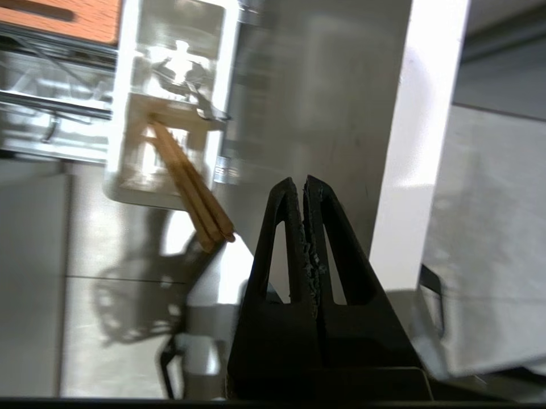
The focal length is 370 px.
Question: how far is the spot at pixel x=86, y=295 from the spot at pixel x=150, y=370 in real life
(Unit: cm)
Answer: 27.8 cm.

Question: Would you say the spot at pixel x=150, y=370 lies more than 200 cm from where the camera is? Answer yes or no.
Answer: No.

Question: Along the viewing direction, how far away is the spot at pixel x=166, y=313? (Unit: cm)
Answer: 94.0 cm.

Question: How long would a straight line from the spot at pixel x=165, y=306 to the spot at pixel x=24, y=241 be? (Unit: cm)
Answer: 43.1 cm.

Question: Compare the depth of the spot at pixel x=86, y=295 and the spot at pixel x=24, y=241; which is closer to the camera?
Answer: The spot at pixel x=24, y=241.

Question: Tell me the distance from the camera to the spot at pixel x=82, y=245. (Unit: cm)
Answer: 83.9 cm.

Question: please estimate depth for the spot at pixel x=165, y=306
(Unit: cm)
Answer: 93.2 cm.

